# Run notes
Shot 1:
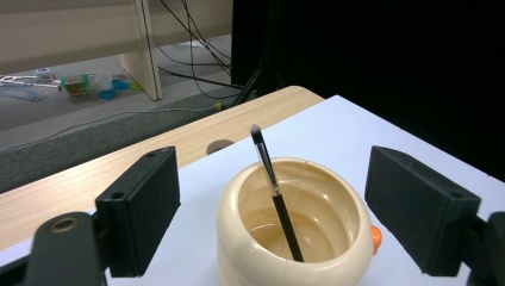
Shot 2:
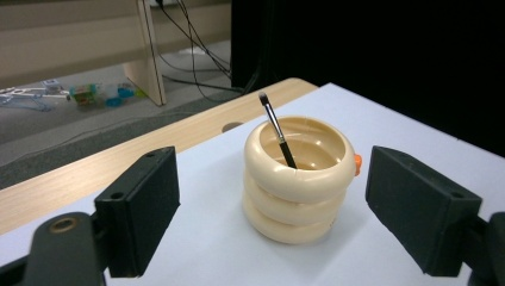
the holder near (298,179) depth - 7.9 inches
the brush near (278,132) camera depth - 9.9 inches
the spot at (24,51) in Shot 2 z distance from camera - 44.8 inches
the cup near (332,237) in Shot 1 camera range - 7.9 inches
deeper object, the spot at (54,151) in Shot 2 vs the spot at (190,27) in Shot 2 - the spot at (190,27) in Shot 2
